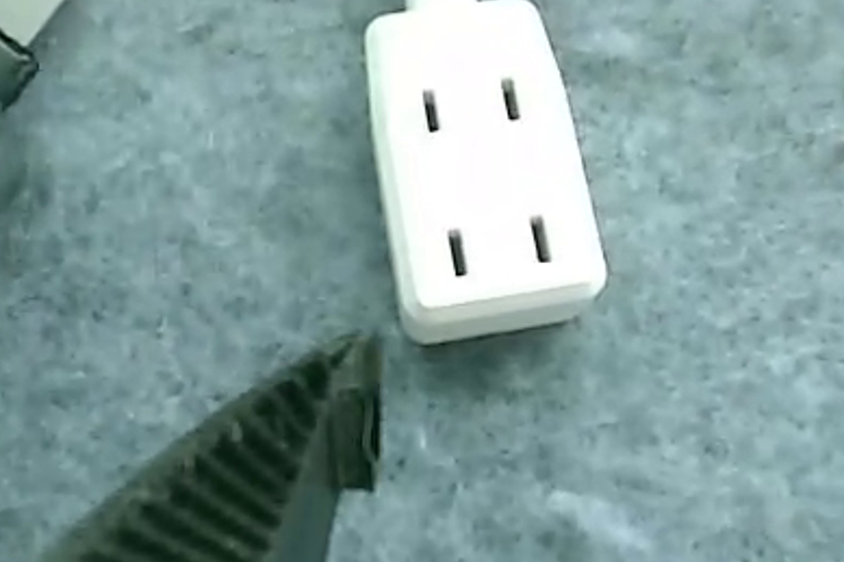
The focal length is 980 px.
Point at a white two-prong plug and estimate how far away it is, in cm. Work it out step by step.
Position in the image: (480, 170)
Endpoints: (378, 171), (575, 137)
Size in pixels = √((575 - 378)² + (171 - 137)²) = 200 px
Actual size ≈ 2.9 cm
Depth = focal length · actual size / size in pixels = 980 · 2.9 / 200 = 14.2 cm
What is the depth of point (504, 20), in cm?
15.1
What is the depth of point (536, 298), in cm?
13.8
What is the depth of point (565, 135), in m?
0.14
